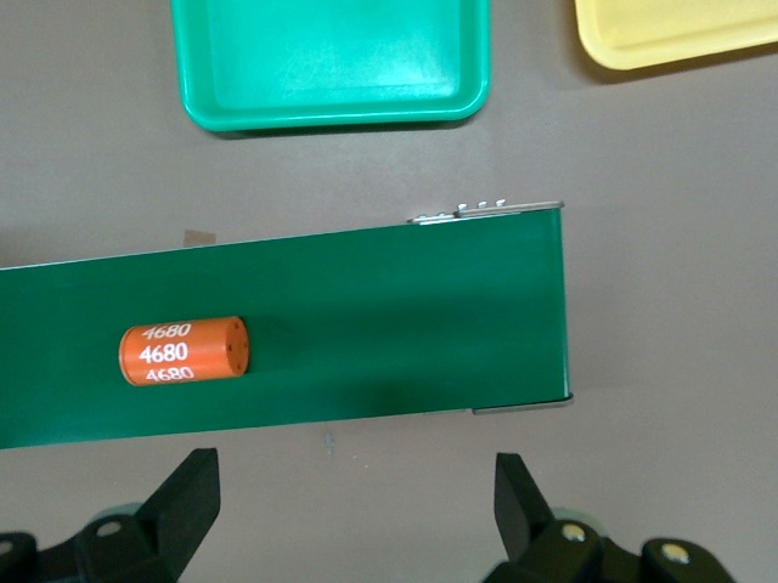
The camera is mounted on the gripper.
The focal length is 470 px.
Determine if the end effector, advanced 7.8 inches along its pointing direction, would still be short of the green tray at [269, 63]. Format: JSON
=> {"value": true}
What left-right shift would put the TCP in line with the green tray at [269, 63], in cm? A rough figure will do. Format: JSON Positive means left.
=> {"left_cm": 9}
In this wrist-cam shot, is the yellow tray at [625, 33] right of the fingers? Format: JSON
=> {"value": true}
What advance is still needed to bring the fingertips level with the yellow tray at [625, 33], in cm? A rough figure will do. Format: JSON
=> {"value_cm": 25}
